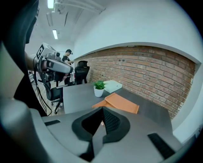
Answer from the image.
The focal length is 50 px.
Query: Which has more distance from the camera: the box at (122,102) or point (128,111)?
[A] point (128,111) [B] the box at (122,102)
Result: [B] the box at (122,102)
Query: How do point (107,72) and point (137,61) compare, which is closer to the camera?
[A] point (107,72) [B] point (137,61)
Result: [B] point (137,61)
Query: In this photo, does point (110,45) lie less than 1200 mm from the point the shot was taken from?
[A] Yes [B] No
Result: [A] Yes
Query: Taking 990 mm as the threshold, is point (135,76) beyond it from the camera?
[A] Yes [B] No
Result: [B] No
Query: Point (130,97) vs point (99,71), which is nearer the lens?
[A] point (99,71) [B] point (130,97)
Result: [B] point (130,97)
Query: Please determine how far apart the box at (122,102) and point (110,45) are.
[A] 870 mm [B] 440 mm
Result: [A] 870 mm
